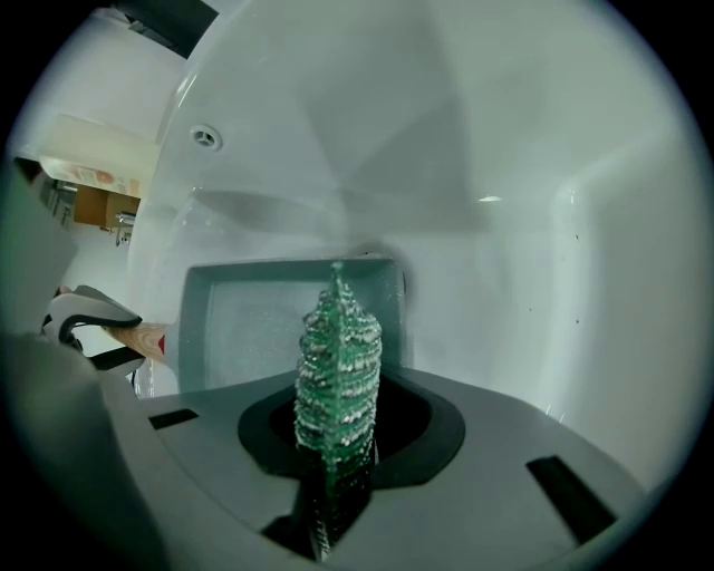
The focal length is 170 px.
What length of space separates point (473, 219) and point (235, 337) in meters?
0.220

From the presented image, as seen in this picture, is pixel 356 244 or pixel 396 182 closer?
pixel 396 182

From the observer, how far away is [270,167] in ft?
0.367

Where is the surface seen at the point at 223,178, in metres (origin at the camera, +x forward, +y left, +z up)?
(0.125, 0.131, 0.103)

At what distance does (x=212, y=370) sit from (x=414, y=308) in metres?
0.209

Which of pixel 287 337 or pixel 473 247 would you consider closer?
pixel 473 247

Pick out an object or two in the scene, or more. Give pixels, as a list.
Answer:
- green mesh scrubber (337,361)

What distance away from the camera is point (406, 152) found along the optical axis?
0.081 metres

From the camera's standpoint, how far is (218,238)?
16.5cm

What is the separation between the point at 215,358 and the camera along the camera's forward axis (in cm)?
13.9

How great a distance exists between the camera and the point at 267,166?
4.37 inches

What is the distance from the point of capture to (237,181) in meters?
0.129

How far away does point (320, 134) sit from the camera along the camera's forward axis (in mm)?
81

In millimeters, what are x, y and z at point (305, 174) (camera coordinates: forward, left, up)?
(117, 41, 87)

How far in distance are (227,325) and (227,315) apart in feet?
0.034

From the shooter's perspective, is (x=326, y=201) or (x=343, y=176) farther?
(x=326, y=201)

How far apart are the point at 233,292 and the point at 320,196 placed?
125mm

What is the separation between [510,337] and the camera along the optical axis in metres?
0.085
